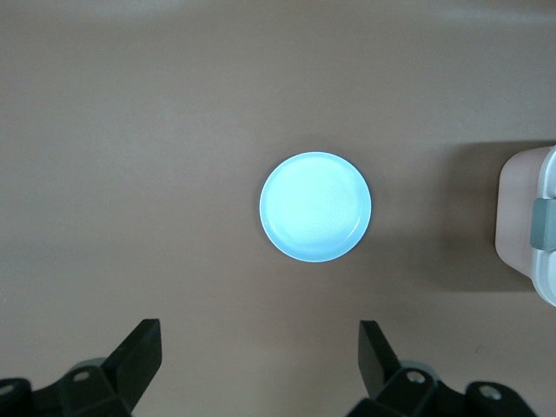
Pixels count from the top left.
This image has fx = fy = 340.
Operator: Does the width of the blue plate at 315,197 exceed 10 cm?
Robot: yep
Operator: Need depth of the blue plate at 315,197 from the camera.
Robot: about 57.3 cm
